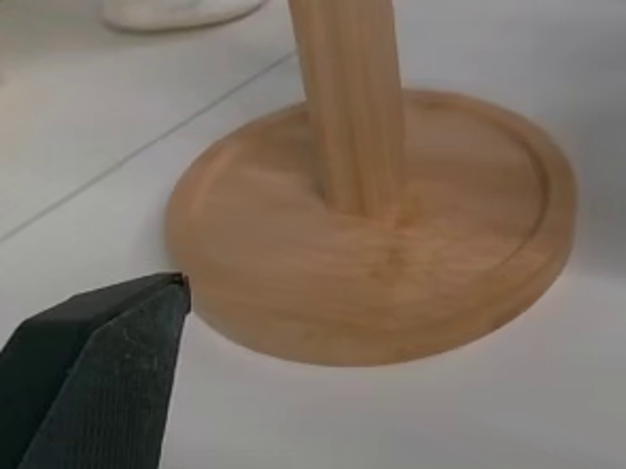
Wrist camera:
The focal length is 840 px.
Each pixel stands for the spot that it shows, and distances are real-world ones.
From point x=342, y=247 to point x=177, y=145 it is 11 centimetres.
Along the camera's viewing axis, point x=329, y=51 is 23 centimetres out.
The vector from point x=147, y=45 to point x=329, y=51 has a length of 20 centimetres.
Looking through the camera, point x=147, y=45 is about 40 centimetres away.
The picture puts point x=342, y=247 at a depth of 24 centimetres.
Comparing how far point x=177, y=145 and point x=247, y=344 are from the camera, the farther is point x=177, y=145.
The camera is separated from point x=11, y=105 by 37 centimetres.
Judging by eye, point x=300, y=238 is 25 centimetres from the camera.
